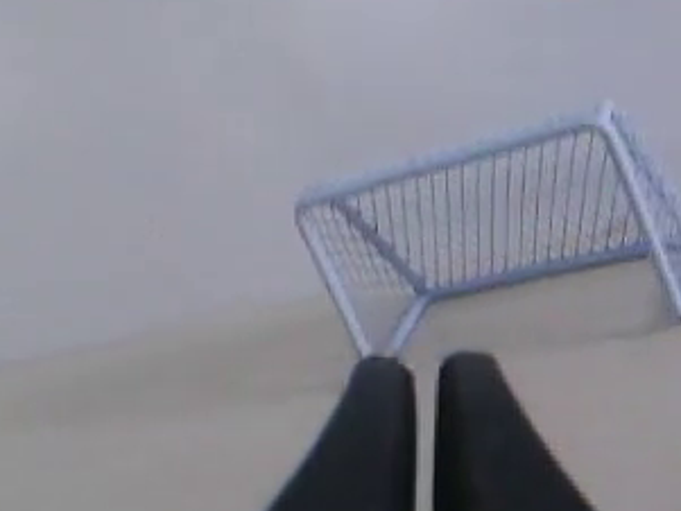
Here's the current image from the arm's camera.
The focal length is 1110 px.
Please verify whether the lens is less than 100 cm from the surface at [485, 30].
yes

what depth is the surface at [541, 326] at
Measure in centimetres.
67.9 cm

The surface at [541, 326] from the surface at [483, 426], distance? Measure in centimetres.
59.1 cm

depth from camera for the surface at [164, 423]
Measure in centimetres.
80.0 cm

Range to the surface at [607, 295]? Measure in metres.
0.675 m

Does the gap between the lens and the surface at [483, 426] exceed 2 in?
yes

